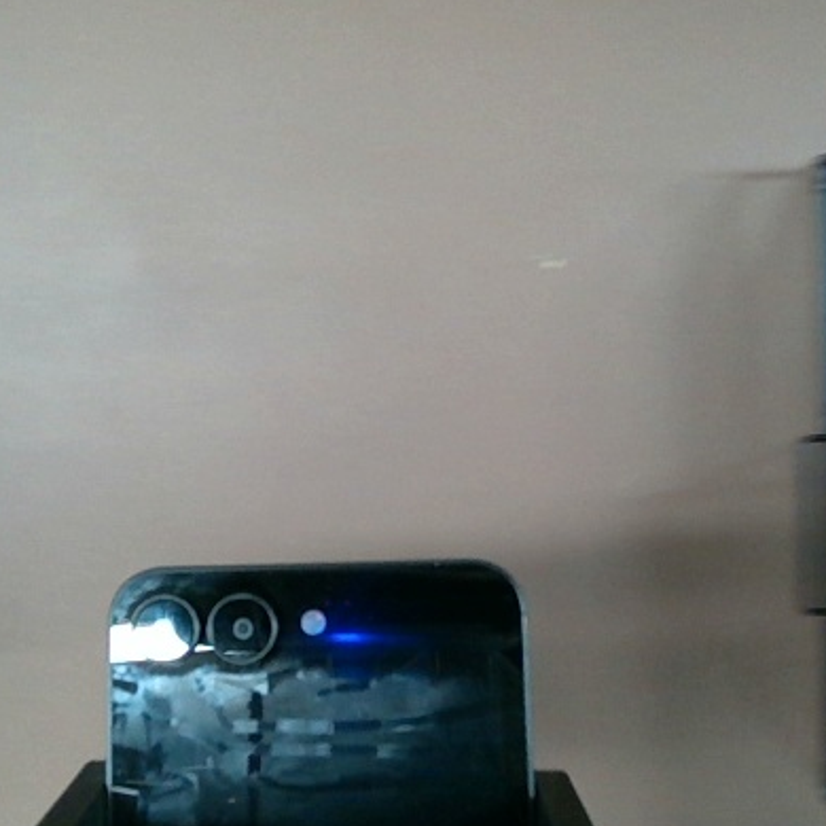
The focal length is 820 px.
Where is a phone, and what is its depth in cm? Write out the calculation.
Position in the image: (325, 778)
Endpoints: (111, 783), (530, 783)
Size in pixels = 530 - 111 = 419 px
Actual size ≈ 7.3 cm
Depth = focal length * actual size / size in pixels = 820 * 7.3 / 419 = 14.3 cm
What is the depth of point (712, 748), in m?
0.42
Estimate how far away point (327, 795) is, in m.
0.14
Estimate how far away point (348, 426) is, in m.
0.38
